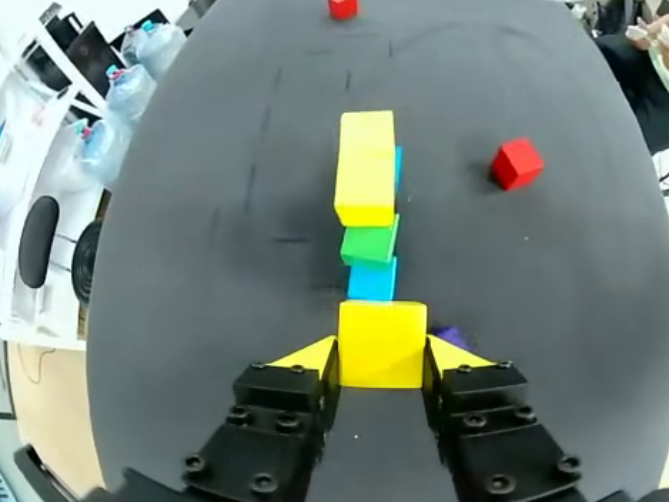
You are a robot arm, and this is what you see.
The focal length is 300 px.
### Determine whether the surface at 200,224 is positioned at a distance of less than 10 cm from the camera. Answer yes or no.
no

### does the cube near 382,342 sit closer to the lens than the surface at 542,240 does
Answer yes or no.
yes

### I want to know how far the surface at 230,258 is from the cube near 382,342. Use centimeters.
Roughly 18.3 cm.

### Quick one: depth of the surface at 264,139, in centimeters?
Estimated at 28.1 cm.

